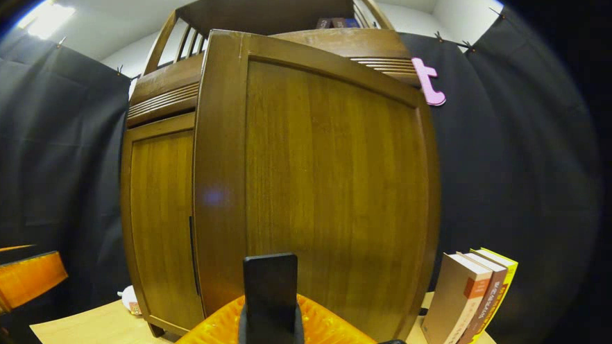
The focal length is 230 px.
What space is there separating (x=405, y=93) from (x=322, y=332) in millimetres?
298

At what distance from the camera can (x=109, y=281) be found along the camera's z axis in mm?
669

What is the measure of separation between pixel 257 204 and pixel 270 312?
0.088 m

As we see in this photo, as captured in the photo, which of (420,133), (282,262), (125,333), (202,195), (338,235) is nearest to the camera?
(282,262)

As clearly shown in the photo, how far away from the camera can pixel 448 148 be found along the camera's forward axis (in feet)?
2.596

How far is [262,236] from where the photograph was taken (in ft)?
0.516

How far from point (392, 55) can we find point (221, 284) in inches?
16.36

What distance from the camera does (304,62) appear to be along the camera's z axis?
186mm

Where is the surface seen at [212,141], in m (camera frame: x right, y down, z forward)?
(-0.066, -0.027, 0.149)

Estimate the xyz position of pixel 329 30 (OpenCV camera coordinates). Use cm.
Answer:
(5.6, -29.8, 33.4)

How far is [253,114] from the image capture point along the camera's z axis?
0.167 m

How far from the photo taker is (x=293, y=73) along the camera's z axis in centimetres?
18.4

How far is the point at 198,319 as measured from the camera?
307 mm

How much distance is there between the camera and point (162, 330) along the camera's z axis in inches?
14.35

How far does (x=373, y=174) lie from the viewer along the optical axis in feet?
0.712

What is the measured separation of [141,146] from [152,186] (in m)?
0.107

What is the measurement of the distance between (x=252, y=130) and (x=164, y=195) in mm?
300

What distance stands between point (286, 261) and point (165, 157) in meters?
0.361

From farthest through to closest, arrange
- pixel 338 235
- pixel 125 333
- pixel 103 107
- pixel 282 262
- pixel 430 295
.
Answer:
pixel 103 107
pixel 430 295
pixel 125 333
pixel 338 235
pixel 282 262

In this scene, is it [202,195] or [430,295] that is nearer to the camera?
[202,195]

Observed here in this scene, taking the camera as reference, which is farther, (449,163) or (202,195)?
(449,163)

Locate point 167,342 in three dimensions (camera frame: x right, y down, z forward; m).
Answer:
(-0.354, 0.524, 0.336)

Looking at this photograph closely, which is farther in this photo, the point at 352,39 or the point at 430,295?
the point at 430,295
